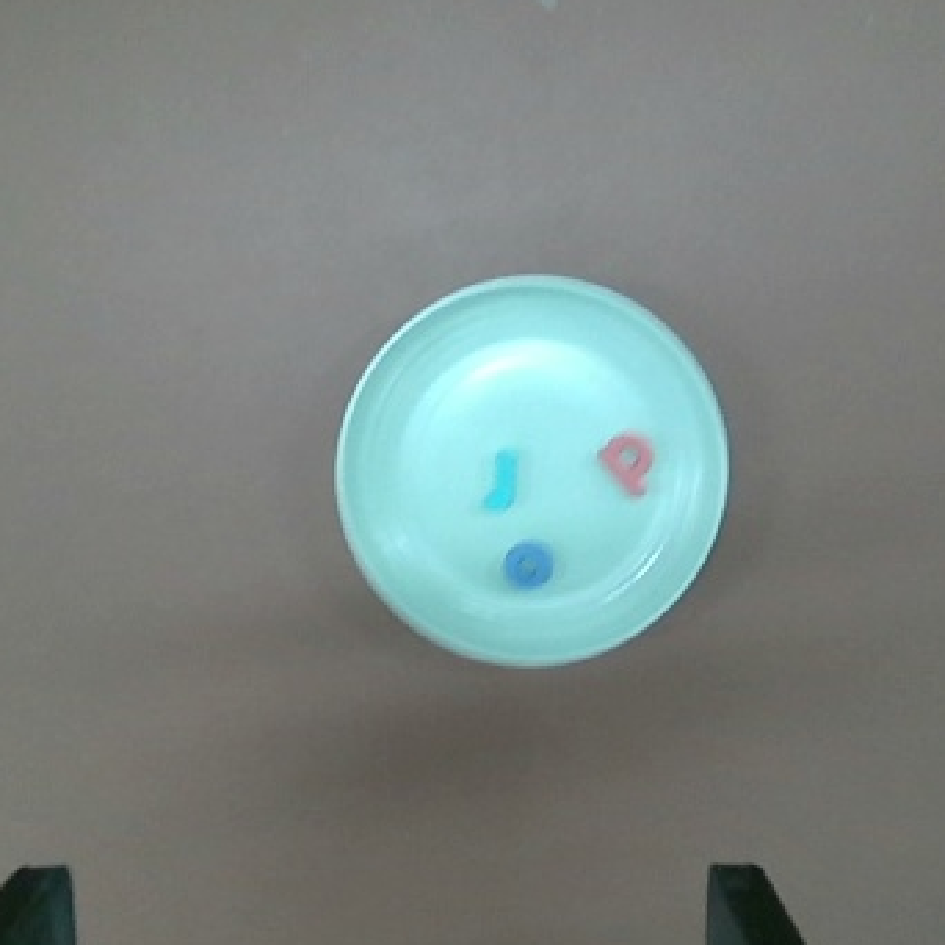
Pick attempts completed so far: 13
**How far back from the lens is the green plate seen at (454,379)?**
Roughly 55.6 centimeters from the viewpoint.

**Operator question: how far should I jog the arm left/right and up/down to center on the green plate seen at (454,379)?**
Translate 0.6 centimeters to the right and 8.2 centimeters up.

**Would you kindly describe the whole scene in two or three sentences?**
A pale mint-green round dish sits on a plain brownish-grey surface, seen from above. Inside it are three small letter-like pieces: a light blue one shaped like a J, a pinkish-red one with a loop, and a blue ring-shaped one. Two dark gripper tips show at the bottom edge of the photo.

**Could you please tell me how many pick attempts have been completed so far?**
13 pick attempts

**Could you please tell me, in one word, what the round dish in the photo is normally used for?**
Eating

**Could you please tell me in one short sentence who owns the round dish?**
I can't tell from the photo who owns it.

